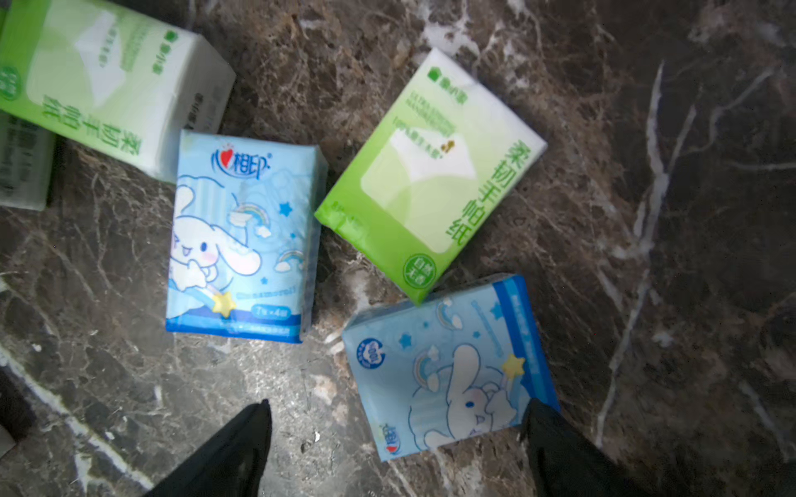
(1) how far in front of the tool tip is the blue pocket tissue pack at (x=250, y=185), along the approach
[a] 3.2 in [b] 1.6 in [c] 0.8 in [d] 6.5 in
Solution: b
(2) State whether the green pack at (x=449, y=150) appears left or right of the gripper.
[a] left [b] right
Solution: b
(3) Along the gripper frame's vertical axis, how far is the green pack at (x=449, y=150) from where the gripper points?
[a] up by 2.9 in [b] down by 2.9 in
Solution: a
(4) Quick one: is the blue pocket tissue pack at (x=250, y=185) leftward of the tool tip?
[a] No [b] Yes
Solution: b
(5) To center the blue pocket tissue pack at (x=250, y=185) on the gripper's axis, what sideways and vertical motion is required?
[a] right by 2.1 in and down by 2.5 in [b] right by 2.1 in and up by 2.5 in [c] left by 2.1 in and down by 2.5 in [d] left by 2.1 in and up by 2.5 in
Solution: d
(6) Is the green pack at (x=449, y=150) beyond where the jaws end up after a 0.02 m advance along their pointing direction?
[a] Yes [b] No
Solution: a
